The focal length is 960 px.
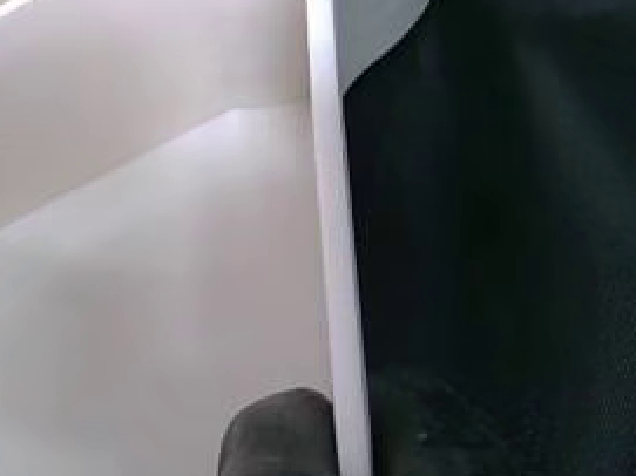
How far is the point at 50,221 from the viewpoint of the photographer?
152 millimetres

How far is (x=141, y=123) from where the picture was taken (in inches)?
5.80

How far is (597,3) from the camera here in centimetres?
14.6

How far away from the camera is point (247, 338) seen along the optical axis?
132 mm

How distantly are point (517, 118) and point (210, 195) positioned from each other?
0.047 metres

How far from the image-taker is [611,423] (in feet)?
0.360

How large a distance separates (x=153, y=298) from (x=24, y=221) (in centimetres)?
2.7

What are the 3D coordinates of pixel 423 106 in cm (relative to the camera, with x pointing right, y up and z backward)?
(1.5, 1.9, -14.1)

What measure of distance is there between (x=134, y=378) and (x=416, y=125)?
0.182 ft

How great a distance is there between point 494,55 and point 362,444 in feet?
0.268

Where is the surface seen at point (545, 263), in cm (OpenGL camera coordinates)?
(2.9, -0.4, -12.3)

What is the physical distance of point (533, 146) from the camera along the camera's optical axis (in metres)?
0.132

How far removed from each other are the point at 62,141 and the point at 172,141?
18mm

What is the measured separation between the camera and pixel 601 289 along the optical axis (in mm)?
118

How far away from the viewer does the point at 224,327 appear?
0.135 metres

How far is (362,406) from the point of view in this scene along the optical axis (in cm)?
7.9

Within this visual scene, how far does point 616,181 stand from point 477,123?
0.84 inches

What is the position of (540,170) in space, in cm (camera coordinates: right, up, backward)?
(3.0, 0.9, -13.0)
